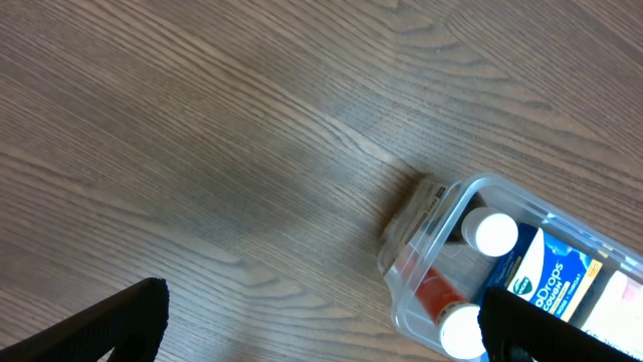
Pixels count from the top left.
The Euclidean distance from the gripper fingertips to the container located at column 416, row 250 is 16.6 cm.
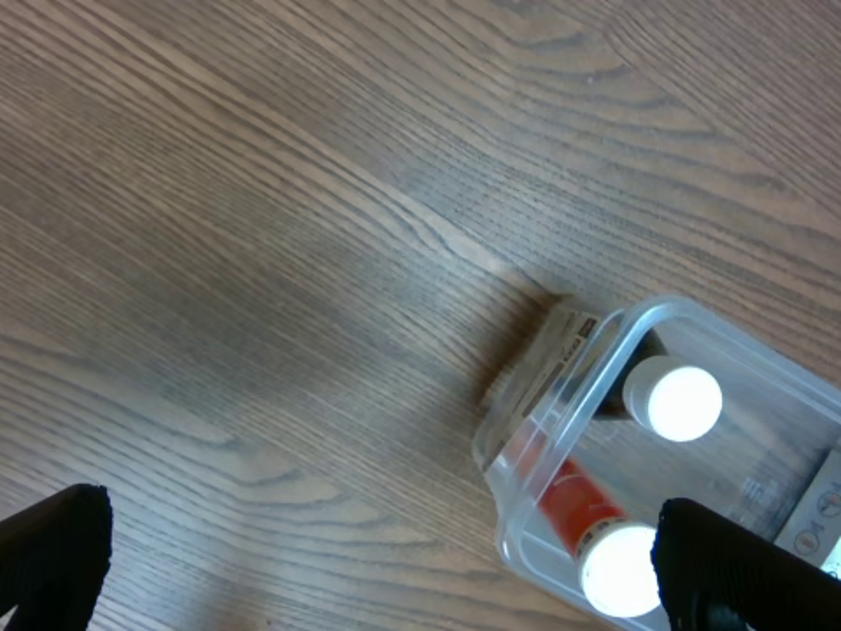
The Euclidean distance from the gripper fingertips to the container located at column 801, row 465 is 37.6 cm.
